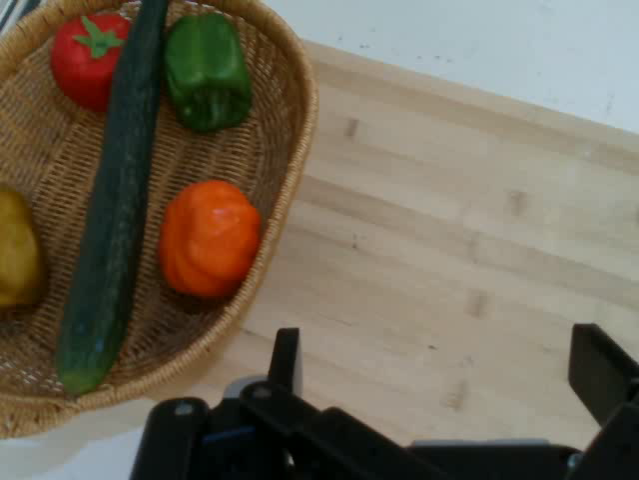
how far away is the wooden cutting board located at <448, 250> from the camera in this shot
Roughly is fine. -> 49 cm
What's the distance from my viewpoint to the green pepper located at <206, 69>? Roughly is fine. -> 47 cm
Work out how far the orange pepper located at <208, 237> is from the camera's viewpoint. Roughly is fine. -> 40 cm
Measure the straight-line distance from the cucumber located at <115, 200> to the point at <43, 97>. Roughly is fine. -> 17 cm
Between the tomato located at <88, 55> and the wooden cutting board located at <448, 250>, how far is it? Roughly is fine. -> 32 cm
Farther one, the cucumber located at <115, 200> or the point at <432, 263>? -> the point at <432, 263>
